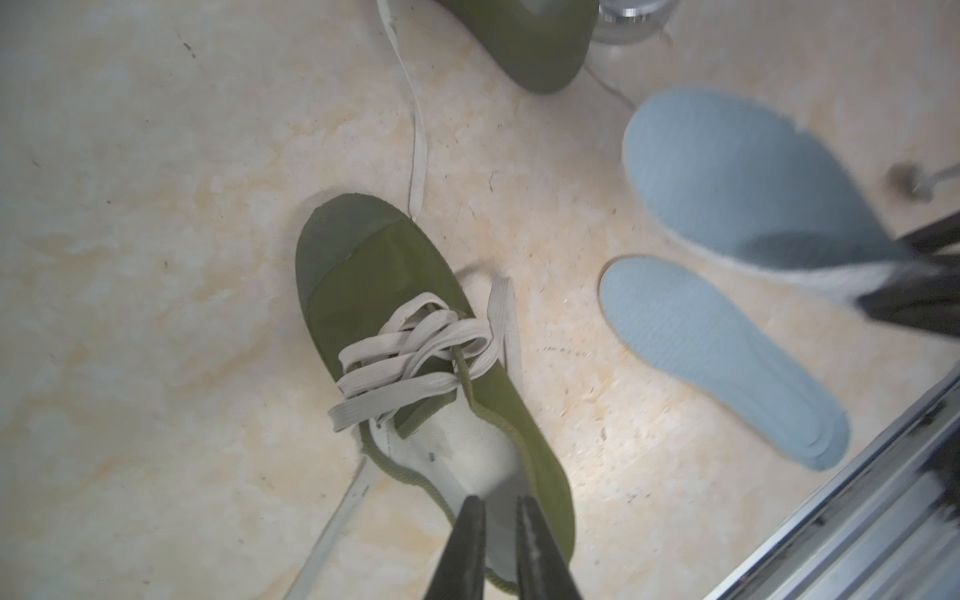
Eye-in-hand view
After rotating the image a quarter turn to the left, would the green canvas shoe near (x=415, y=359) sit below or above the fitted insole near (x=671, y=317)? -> below
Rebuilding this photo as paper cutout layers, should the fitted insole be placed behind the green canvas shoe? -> yes
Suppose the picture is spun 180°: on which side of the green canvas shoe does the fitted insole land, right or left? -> left
